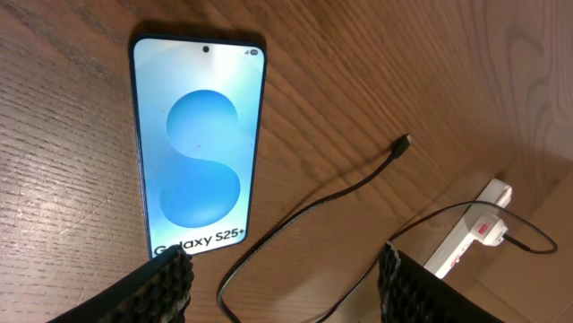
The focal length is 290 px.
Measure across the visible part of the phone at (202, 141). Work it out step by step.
Actual size ≈ 7.4 cm
Edge pixels: (138, 147), (257, 137)
Size in pixels = √((257 − 138)² + (147 − 137)²) = 119 px
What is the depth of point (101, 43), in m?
0.139
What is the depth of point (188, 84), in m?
0.163
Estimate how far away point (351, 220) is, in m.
0.329
